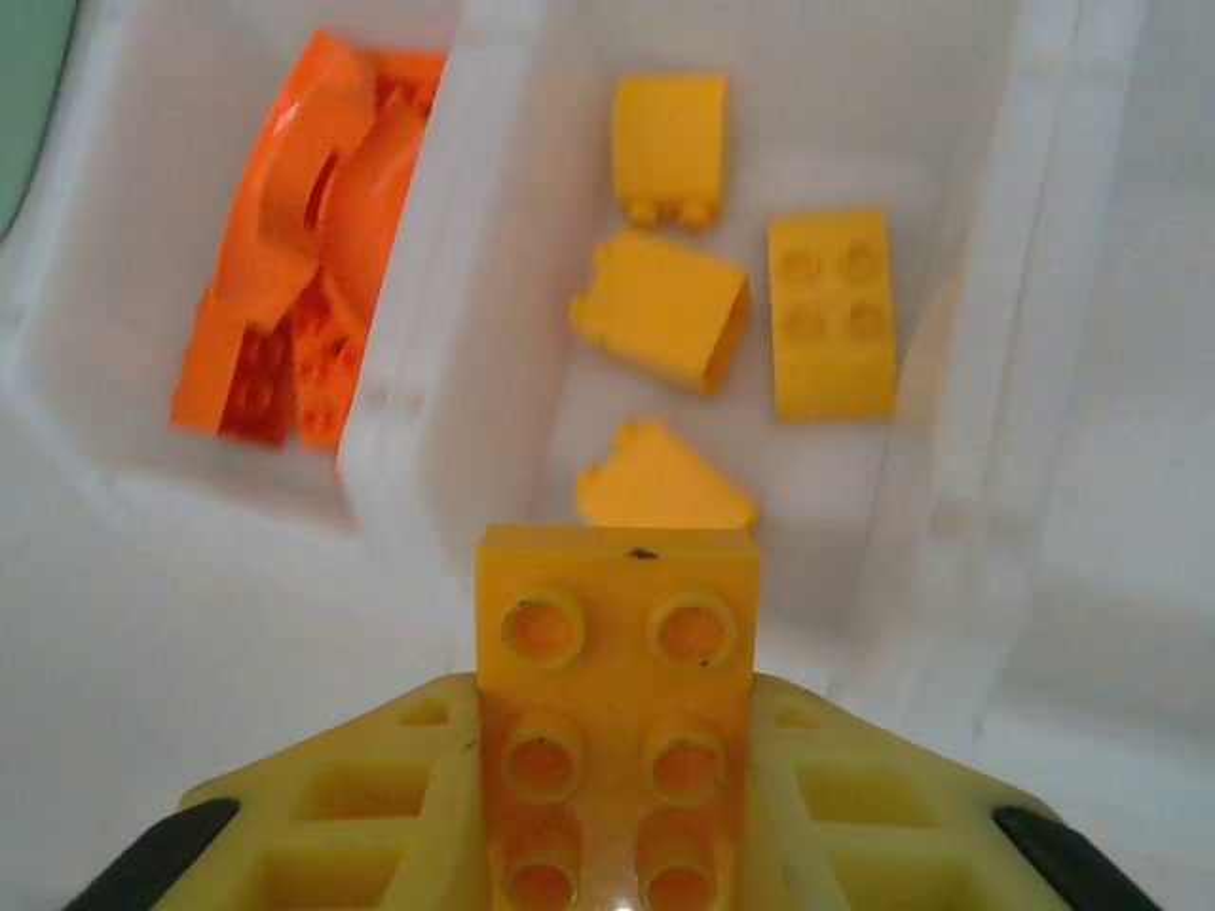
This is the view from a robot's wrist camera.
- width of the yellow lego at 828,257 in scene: 3.2cm
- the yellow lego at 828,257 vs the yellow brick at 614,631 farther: The yellow lego
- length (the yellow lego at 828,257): 5.7cm
